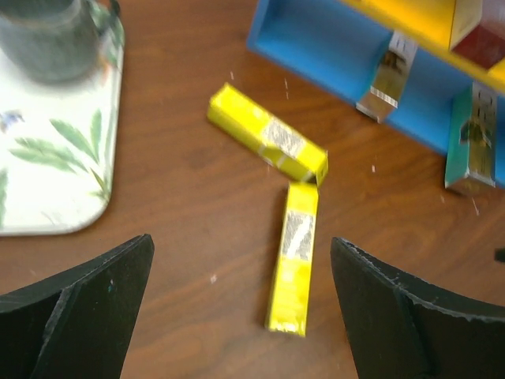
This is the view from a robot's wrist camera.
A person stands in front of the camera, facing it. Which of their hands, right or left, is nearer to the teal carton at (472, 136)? left
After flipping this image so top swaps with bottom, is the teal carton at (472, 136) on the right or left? right
